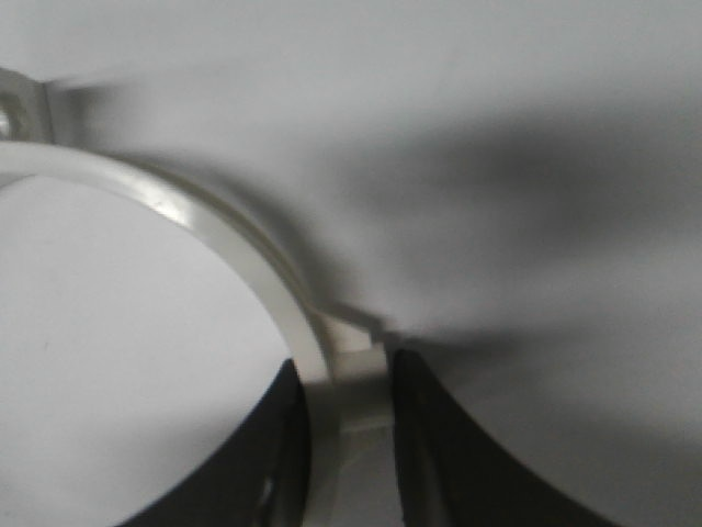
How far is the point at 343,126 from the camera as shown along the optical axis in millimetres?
119

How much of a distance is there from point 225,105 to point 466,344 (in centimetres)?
7.5

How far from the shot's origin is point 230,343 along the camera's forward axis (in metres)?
0.126

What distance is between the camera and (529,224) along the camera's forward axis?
116 millimetres

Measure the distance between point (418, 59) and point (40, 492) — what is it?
0.448 ft

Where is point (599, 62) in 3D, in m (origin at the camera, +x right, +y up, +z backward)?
(0.052, 0.039, -0.112)

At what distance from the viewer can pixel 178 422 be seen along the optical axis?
12.9 cm

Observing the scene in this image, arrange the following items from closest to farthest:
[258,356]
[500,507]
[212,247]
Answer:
[500,507], [212,247], [258,356]

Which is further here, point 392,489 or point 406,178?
point 406,178

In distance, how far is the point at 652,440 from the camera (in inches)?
4.57

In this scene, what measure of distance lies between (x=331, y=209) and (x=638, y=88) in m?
0.068

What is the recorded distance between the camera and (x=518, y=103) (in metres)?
0.115

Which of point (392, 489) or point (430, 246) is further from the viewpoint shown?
point (430, 246)

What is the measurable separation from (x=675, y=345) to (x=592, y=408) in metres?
0.022

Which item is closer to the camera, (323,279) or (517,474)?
(517,474)

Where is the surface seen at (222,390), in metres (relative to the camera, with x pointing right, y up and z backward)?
(-0.029, -0.033, -0.127)

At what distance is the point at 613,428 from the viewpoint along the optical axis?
11.7 centimetres

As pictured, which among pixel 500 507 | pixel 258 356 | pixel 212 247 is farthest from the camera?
pixel 258 356

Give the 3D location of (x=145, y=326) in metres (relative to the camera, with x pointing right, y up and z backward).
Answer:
(-0.048, -0.018, -0.128)

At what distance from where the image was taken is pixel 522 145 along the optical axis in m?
0.115

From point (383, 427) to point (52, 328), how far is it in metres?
0.087

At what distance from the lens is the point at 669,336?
11.4cm
